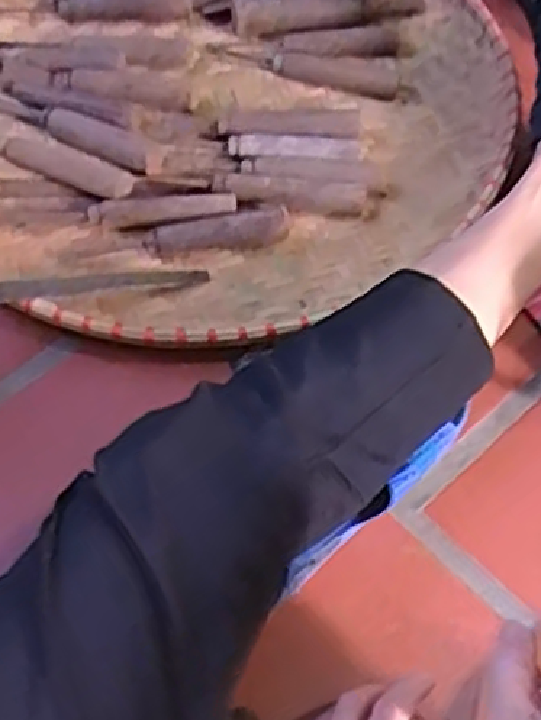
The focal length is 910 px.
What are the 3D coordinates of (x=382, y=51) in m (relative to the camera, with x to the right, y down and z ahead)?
(0.099, -0.274, 0.839)

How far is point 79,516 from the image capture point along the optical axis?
1.527 feet

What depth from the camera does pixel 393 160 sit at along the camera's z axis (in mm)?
772

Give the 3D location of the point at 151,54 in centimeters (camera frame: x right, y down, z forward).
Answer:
(-10.5, -26.7, 82.3)

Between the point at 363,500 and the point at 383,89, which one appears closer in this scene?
the point at 363,500

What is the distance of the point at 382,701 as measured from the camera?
45.6 centimetres

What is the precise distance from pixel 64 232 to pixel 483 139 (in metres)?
0.351

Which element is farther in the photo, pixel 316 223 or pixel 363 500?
pixel 316 223

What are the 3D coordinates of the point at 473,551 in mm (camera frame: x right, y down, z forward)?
(134, 127, 594)

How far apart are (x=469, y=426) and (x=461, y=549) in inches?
3.60

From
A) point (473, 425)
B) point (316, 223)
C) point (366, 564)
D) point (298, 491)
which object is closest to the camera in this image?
point (298, 491)

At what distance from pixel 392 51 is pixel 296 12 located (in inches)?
3.73

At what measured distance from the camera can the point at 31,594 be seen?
0.443 meters

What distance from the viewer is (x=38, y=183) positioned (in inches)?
29.34

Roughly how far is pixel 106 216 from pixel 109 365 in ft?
0.439

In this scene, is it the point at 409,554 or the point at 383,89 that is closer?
the point at 409,554

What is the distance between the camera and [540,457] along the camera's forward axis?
630 millimetres

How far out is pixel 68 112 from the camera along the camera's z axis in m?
0.768

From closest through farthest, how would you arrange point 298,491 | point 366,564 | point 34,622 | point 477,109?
point 34,622 < point 298,491 < point 366,564 < point 477,109

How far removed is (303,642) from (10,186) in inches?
17.17

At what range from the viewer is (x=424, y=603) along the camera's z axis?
571 millimetres

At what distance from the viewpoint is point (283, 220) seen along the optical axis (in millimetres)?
711

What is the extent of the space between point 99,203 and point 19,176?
0.087 metres
